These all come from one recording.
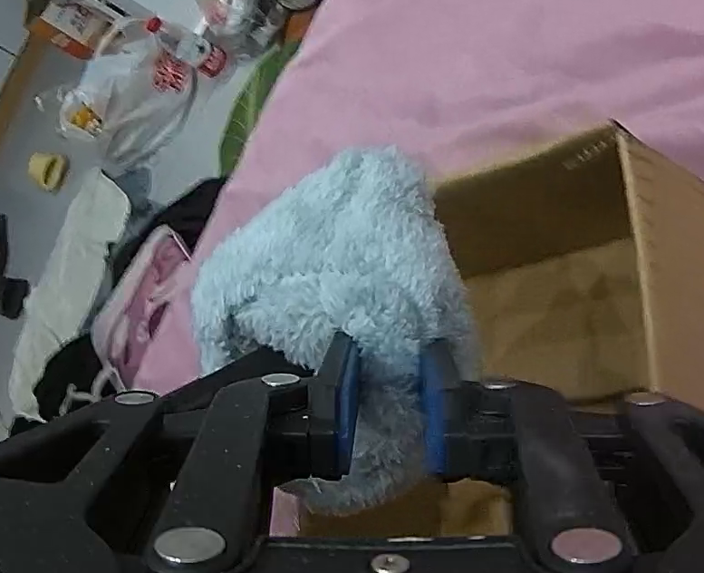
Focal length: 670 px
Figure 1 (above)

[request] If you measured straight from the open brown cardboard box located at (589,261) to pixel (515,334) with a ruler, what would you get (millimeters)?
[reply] ~49 mm
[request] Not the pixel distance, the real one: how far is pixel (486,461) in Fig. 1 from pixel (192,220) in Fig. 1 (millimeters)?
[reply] ~1163 mm
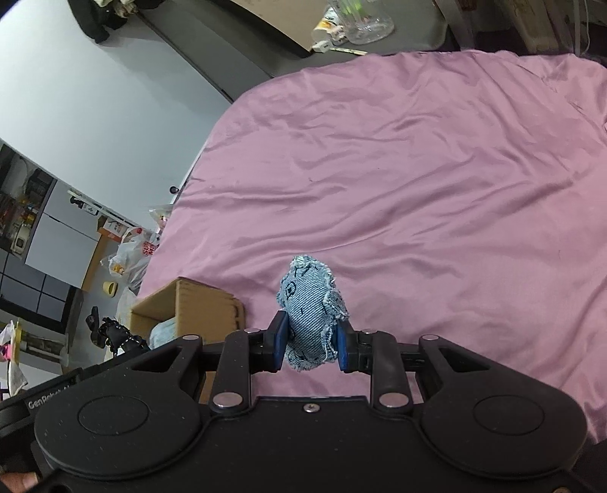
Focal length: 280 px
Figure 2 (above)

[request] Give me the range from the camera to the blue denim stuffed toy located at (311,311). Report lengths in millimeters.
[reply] ~132 mm
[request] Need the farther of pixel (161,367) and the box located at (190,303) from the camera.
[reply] the box located at (190,303)
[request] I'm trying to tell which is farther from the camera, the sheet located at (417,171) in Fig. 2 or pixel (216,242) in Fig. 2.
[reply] pixel (216,242) in Fig. 2
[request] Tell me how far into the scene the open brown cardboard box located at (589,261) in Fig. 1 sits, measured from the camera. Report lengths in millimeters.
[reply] ~293 mm
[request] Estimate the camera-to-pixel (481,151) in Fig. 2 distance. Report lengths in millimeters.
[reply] ~245 mm
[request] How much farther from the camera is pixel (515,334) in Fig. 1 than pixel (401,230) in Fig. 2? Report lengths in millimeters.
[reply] 49 mm
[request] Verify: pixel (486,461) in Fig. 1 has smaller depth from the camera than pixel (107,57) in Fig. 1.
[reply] yes
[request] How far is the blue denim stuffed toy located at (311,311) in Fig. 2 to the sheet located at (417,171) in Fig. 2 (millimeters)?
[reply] ~221 mm
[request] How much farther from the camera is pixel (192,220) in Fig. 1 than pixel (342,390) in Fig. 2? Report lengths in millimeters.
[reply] 979 mm
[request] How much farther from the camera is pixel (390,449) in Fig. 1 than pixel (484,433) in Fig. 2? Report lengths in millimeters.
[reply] 98 mm
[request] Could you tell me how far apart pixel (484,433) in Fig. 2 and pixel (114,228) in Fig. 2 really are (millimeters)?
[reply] ~2074 mm
